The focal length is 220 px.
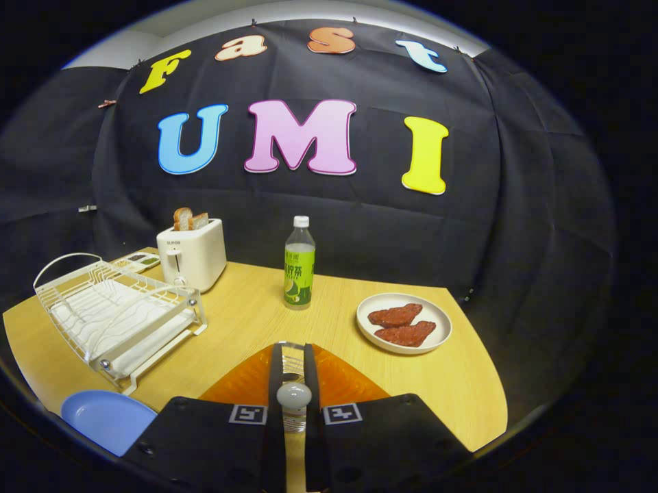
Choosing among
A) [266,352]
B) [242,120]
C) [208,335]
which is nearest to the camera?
[266,352]

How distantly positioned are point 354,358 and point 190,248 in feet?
1.307

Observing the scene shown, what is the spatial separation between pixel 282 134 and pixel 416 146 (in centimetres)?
41.9

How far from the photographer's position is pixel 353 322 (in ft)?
1.372

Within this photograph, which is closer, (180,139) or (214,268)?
(214,268)

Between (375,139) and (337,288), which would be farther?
(375,139)

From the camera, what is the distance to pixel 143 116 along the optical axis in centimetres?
54.1

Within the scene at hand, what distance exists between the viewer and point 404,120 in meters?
0.584

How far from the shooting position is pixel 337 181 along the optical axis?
64.8cm

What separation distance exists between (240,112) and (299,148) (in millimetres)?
261

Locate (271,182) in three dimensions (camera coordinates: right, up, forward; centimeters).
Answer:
(-17.2, 22.8, 64.8)

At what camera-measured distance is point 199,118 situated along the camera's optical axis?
57.1 centimetres

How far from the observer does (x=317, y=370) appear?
0.101m

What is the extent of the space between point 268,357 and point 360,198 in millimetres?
616

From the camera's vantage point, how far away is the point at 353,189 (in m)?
0.655

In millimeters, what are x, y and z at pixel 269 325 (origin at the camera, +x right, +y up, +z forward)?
(-107, -169, 382)

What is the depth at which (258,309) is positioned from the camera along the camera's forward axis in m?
0.431

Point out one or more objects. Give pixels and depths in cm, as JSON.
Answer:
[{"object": "upright spoon", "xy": [294, 404], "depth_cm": 6.9}]
